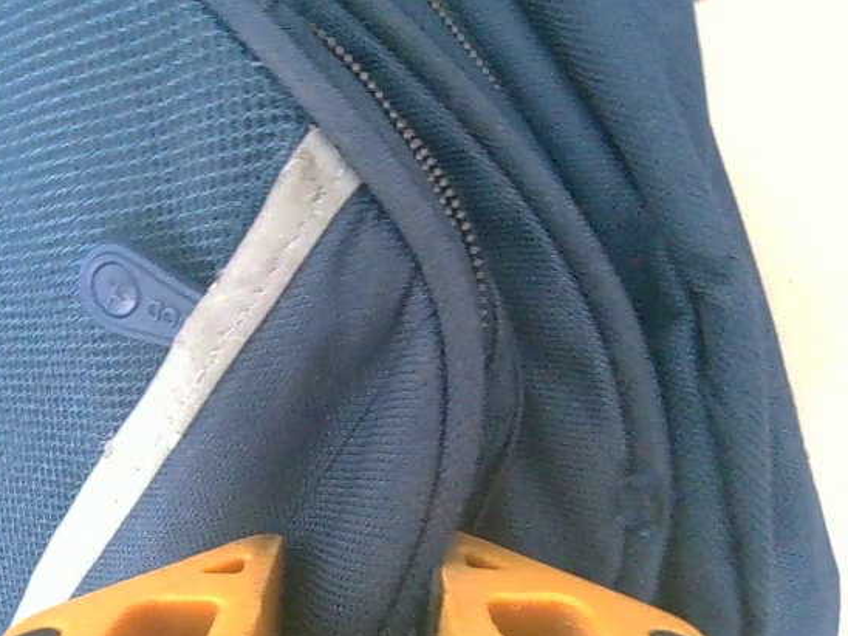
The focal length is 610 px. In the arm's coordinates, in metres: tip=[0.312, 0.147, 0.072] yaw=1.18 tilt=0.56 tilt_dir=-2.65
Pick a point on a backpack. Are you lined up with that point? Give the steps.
Backpack: pixel (14, 160)
Where the gripper would land: (362, 573)
Error right in the picture ~ -0.046 m
Error up in the picture ~ 0.063 m
Picture right, in the arm's axes = (cos(yaw), sin(yaw)) = (cos(1.18), sin(1.18)) = (0.381, 0.925)
Picture up, in the arm's axes = (-sin(yaw), cos(yaw)) = (-0.925, 0.381)
Move = error right * picture right + error up * picture up = -0.046 * (0.381, 0.925) + 0.063 * (-0.925, 0.381) = (-0.076, -0.019) m
Target = tip + move = (0.312, 0.147) + (-0.076, -0.019) = (0.236, 0.128) m
Length of the move = sqrt((-0.076)**2 + (-0.019)**2) = 0.078 m
Lined up (within 0.02 m)? 0.078 >= 0.02, so no
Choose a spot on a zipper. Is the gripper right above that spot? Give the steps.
Zipper: pixel (430, 160)
Where the gripper would land: (362, 573)
Error right in the picture ~ 0.009 m
Error up in the picture ~ 0.063 m
Picture right, in the arm's axes = (cos(yaw), sin(yaw)) = (cos(1.18), sin(1.18)) = (0.381, 0.925)
Picture up, in the arm's axes = (-sin(yaw), cos(yaw)) = (-0.925, 0.381)
Move = error right * picture right + error up * picture up = 0.009 * (0.381, 0.925) + 0.063 * (-0.925, 0.381) = (-0.055, 0.032) m
Target = tip + move = (0.312, 0.147) + (-0.055, 0.032) = (0.257, 0.179) m
Length of the move = sqrt((-0.055)**2 + 0.032**2) = 0.064 m
Lined up (within 0.02 m)? 0.064 >= 0.02, so no
